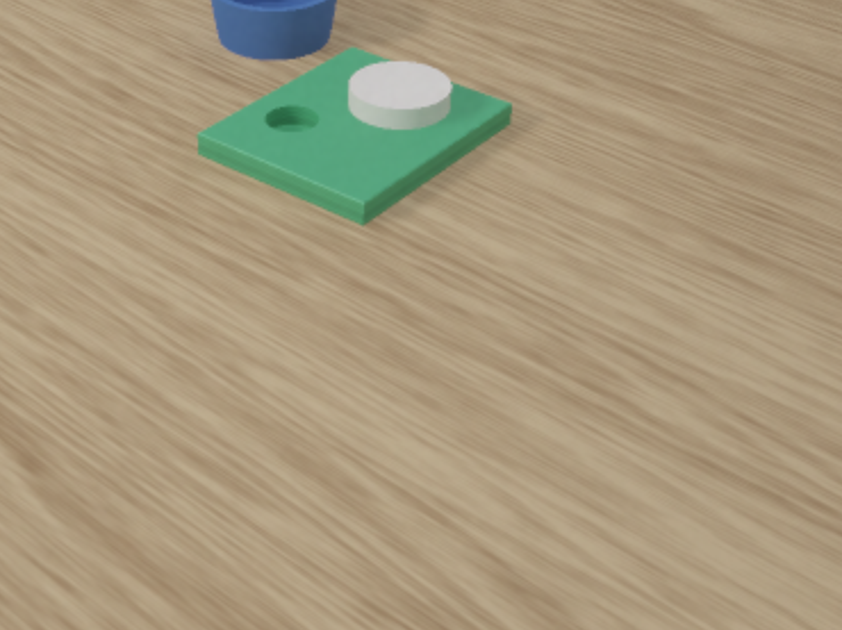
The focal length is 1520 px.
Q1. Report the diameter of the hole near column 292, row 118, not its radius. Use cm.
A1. 1.9

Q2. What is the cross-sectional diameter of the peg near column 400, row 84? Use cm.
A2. 3.5

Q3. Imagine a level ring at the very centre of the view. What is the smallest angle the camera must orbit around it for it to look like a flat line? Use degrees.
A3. 36

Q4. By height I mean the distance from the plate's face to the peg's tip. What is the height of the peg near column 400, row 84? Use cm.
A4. 0.8

